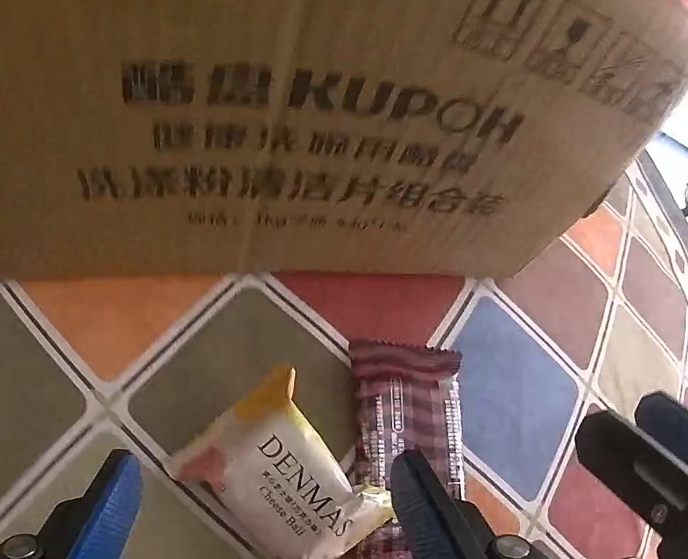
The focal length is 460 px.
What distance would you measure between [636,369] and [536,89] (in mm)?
184

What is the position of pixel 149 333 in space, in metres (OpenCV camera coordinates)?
(-0.067, 0.018, 0.149)

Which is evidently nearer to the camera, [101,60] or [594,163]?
[101,60]

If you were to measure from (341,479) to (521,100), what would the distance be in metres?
0.112

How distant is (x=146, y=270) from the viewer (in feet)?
0.504

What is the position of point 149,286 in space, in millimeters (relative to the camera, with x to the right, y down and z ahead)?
(-71, 1, 158)

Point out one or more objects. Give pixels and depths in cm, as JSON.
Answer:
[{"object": "maroon striped packet", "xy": [404, 428], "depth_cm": 15.0}, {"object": "open cardboard box", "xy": [258, 79], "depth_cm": 9.3}]

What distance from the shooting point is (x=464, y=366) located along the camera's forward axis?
0.181 meters

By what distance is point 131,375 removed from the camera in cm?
14.0

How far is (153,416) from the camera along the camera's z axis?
13.5 centimetres

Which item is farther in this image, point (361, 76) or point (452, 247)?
point (452, 247)

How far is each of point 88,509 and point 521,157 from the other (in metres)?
0.145

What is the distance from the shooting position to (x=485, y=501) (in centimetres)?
15.4

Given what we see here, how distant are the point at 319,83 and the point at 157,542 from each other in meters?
0.136

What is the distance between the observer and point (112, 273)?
0.151m

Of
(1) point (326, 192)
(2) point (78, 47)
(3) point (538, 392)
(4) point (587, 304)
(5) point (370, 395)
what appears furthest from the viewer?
(4) point (587, 304)

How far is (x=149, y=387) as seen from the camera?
14.0 cm

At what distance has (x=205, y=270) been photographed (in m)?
0.161
